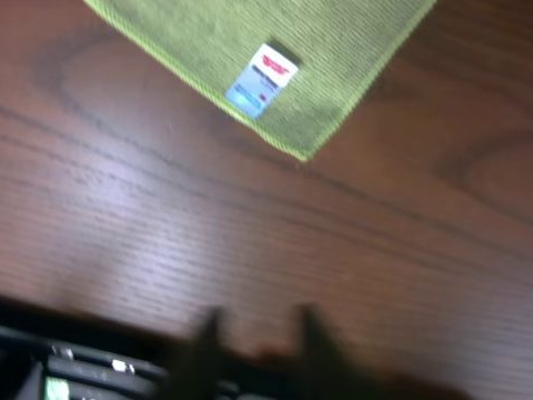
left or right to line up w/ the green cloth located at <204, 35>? left
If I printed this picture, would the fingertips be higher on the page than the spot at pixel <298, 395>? Yep
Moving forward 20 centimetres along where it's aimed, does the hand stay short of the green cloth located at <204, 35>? Nope
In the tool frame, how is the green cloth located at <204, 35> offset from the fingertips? 2.8 centimetres to the left / 7.1 centimetres up / 13.3 centimetres forward
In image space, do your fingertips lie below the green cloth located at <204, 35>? Yep
